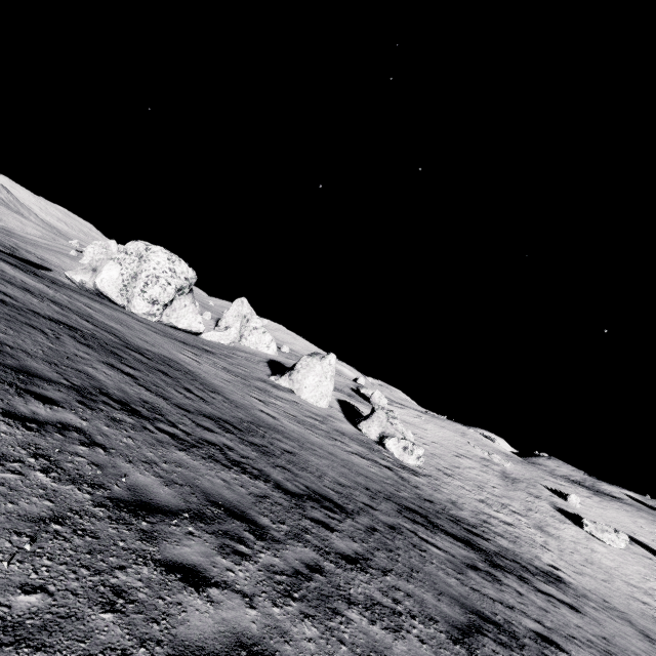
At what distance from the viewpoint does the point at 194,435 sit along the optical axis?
800 centimetres

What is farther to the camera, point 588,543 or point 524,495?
point 524,495

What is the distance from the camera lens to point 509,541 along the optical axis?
1825 centimetres

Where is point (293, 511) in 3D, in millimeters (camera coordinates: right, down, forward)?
(-719, 3852, 6867)

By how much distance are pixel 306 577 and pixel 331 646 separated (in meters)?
1.12

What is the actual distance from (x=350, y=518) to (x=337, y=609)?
422 centimetres

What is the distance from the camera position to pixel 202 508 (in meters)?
4.98

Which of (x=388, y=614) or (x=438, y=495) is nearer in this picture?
(x=388, y=614)

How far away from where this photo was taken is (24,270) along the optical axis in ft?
68.4

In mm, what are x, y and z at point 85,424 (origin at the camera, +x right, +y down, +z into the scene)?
(-4019, 1606, 5438)

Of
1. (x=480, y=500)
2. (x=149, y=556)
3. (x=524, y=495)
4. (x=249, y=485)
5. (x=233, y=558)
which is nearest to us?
(x=149, y=556)

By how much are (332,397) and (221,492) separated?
3007cm

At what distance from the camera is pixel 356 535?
24.8 feet

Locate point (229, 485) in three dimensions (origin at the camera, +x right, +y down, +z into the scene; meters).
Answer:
(-1.91, 3.04, 6.34)

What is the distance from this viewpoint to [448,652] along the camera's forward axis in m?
4.98

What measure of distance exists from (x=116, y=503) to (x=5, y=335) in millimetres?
6291

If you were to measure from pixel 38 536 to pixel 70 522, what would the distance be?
37 centimetres

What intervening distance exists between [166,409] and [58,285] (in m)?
20.6

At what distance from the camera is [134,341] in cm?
1631

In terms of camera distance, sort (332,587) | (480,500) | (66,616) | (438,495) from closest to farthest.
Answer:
(66,616), (332,587), (438,495), (480,500)

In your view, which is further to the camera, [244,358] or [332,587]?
[244,358]

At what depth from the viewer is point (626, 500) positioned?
54.8 m

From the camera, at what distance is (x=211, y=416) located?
10.6 metres
